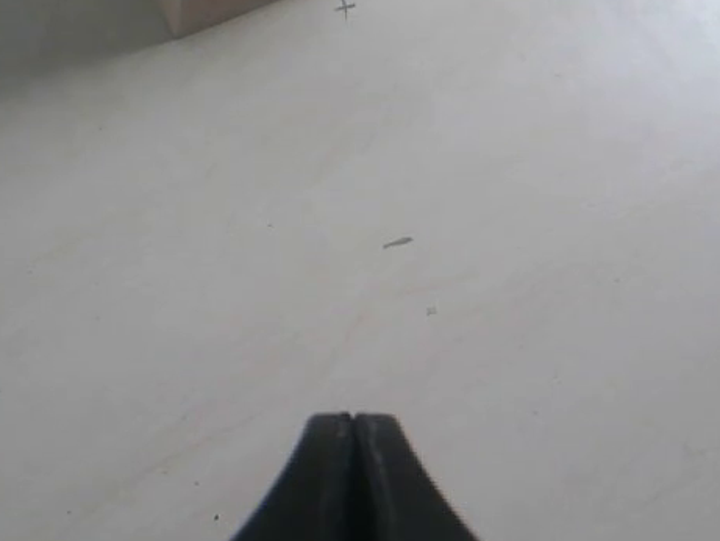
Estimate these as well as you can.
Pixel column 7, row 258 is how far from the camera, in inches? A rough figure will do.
Approximately 11 in.
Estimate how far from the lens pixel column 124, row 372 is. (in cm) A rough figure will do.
Around 29 cm.
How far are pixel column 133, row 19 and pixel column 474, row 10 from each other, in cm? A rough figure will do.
Estimated: 15 cm.
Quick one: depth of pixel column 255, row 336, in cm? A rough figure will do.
Looks like 30 cm.
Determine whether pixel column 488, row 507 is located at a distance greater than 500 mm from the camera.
nope
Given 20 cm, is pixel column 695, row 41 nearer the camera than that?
nope
